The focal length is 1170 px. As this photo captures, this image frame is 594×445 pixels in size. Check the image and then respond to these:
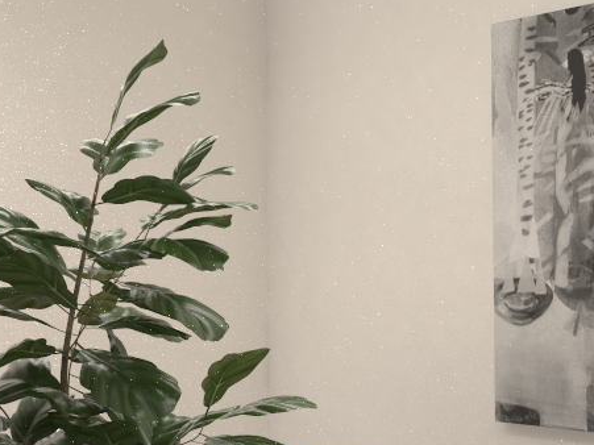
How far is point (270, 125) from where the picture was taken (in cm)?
432

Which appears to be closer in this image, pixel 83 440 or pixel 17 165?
pixel 83 440

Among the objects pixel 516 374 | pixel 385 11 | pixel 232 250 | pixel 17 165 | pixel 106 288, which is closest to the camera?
pixel 106 288

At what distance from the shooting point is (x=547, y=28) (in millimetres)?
3362

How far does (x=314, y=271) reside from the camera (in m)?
4.12

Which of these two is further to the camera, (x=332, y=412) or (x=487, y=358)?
(x=332, y=412)

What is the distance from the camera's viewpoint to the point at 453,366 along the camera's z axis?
364 cm

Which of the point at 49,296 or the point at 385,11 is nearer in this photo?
the point at 49,296

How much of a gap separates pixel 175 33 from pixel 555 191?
1.48 metres

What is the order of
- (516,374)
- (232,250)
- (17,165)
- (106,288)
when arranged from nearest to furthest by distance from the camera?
(106,288) < (516,374) < (17,165) < (232,250)

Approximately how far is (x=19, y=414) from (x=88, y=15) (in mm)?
2693

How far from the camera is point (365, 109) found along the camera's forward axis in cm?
396

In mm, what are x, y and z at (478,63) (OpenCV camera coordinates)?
(558, -487, 3605)

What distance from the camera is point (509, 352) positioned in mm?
3425

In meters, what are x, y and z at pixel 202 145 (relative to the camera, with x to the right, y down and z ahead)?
(-0.10, -0.08, 1.23)

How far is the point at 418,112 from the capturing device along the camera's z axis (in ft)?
12.4

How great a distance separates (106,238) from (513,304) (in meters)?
2.21

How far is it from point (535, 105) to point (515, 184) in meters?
0.24

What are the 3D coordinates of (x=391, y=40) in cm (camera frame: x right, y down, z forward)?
(31, -60, 388)

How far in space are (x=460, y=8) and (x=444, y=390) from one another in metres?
1.20

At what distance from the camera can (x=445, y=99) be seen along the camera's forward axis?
3696mm

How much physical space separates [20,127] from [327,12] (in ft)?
3.82

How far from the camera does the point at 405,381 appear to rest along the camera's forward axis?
3.79 meters
